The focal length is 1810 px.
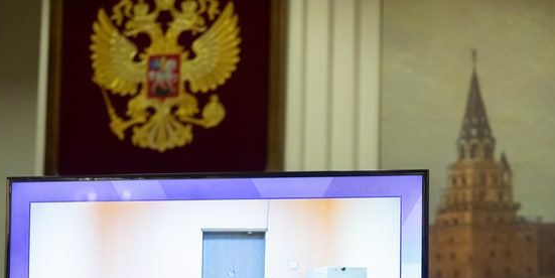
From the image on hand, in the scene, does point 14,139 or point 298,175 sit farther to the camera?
point 14,139

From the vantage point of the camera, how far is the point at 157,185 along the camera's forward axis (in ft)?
17.8

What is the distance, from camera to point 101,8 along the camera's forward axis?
22.6 feet

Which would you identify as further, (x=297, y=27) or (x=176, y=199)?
(x=297, y=27)

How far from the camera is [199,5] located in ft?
22.0

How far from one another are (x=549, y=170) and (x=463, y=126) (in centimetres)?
35

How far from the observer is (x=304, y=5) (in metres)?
6.47

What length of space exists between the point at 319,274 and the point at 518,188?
1.10m

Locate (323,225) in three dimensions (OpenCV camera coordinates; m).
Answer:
(0.13, 0.24, 5.14)

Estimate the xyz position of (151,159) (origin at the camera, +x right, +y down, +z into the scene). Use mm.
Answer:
(-461, 76, 6622)

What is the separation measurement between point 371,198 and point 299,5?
151 centimetres

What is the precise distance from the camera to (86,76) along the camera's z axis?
6842 mm

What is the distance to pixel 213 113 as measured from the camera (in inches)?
259

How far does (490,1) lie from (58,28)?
1.74 m

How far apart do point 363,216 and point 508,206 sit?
974mm

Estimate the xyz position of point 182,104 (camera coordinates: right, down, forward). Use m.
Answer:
(-0.35, -0.13, 6.66)

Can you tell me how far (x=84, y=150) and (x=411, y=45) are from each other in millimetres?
1347

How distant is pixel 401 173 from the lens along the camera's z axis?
5038 millimetres

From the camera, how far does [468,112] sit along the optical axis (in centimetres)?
608

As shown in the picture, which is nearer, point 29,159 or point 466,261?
point 466,261

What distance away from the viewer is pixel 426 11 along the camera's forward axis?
6227 mm
